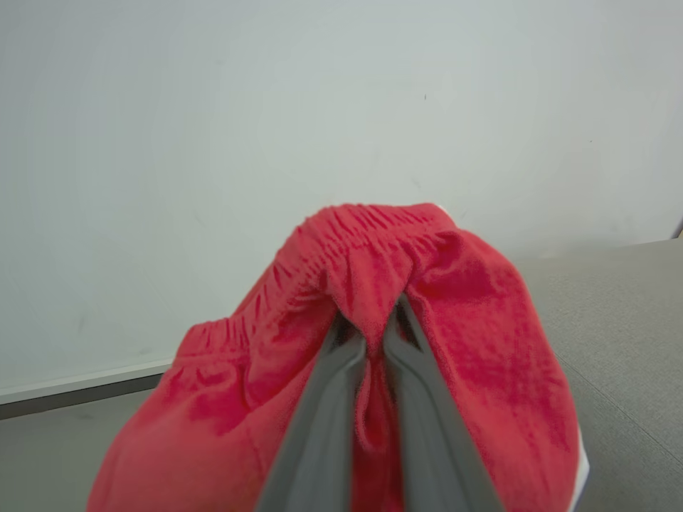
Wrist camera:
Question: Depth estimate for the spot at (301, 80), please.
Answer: Roughly 57.6 cm.

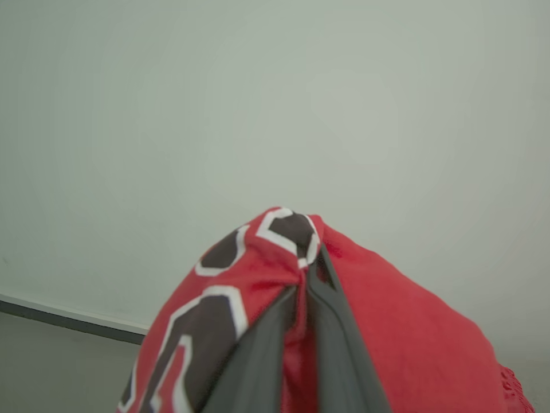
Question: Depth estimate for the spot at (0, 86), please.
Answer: Roughly 72.6 cm.

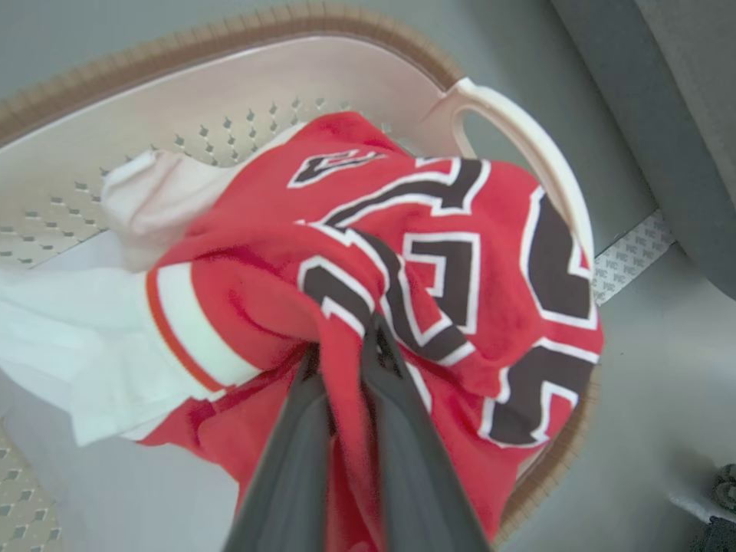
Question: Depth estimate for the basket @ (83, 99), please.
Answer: Roughly 13.8 cm.

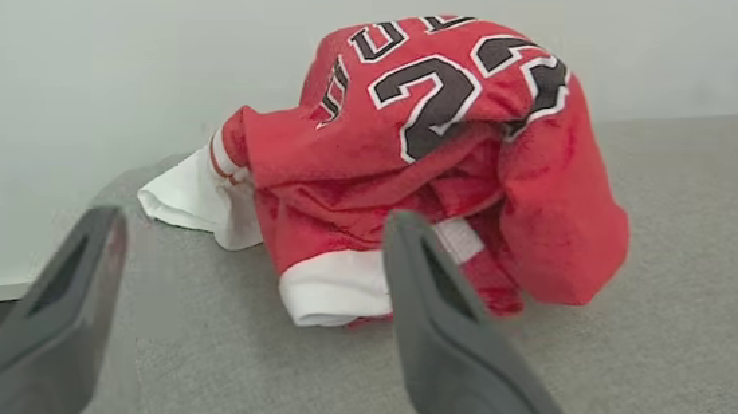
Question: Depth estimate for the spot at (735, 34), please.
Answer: Roughly 100.4 cm.

